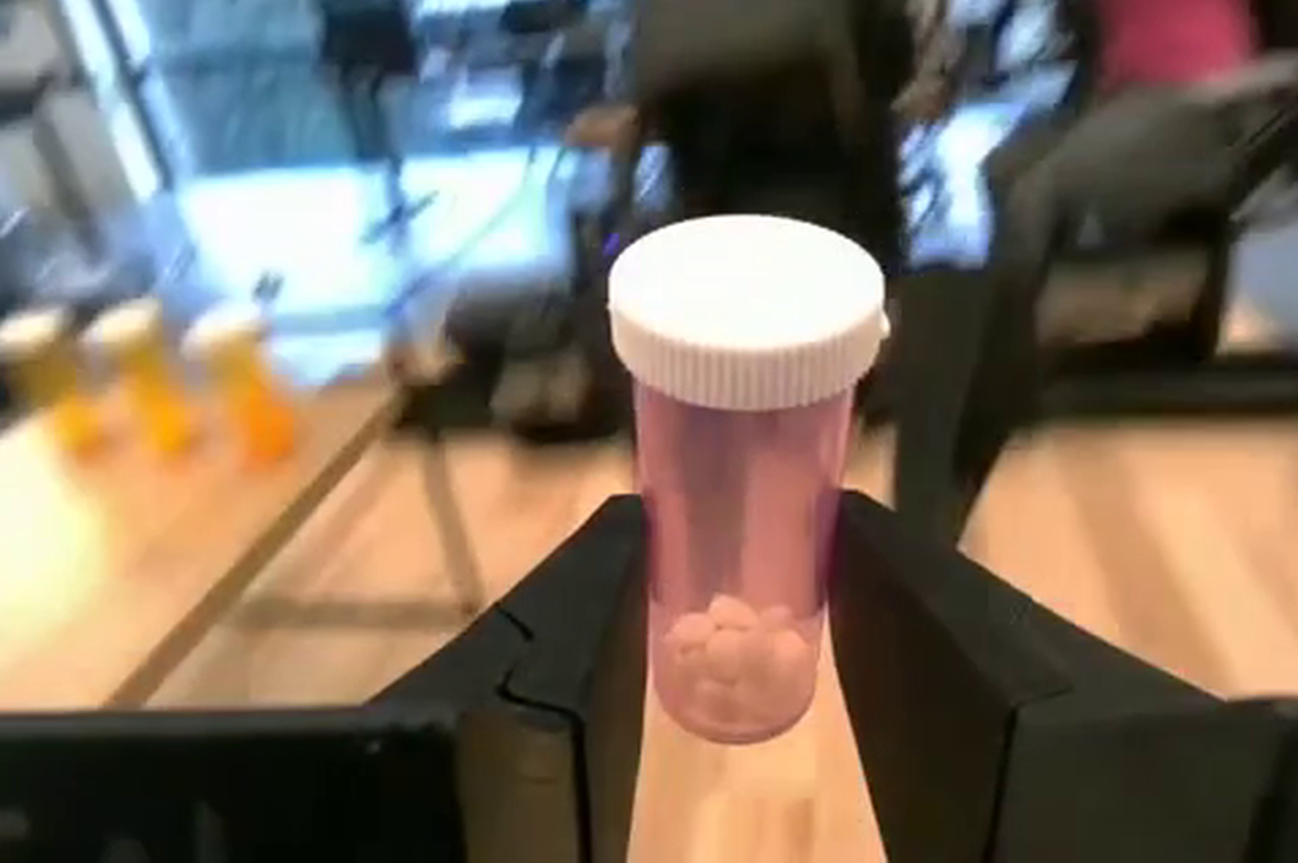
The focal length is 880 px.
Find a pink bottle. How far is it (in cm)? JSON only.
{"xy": [745, 294], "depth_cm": 8.9}
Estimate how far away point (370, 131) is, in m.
4.38
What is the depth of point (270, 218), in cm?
439.2
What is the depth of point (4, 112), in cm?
364.2
